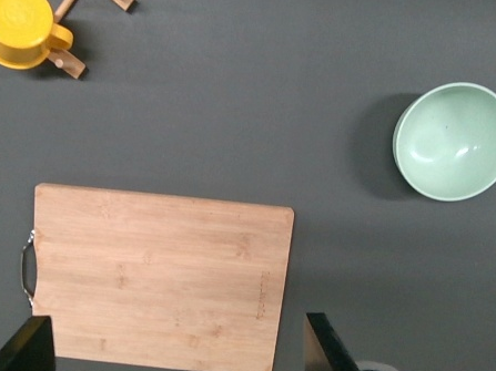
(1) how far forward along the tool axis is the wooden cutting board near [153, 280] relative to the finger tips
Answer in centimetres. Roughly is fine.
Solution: 40 centimetres
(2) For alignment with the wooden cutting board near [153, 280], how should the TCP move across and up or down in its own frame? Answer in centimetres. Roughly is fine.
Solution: 6 centimetres left; 11 centimetres down
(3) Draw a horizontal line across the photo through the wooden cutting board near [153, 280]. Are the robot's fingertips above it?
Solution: no
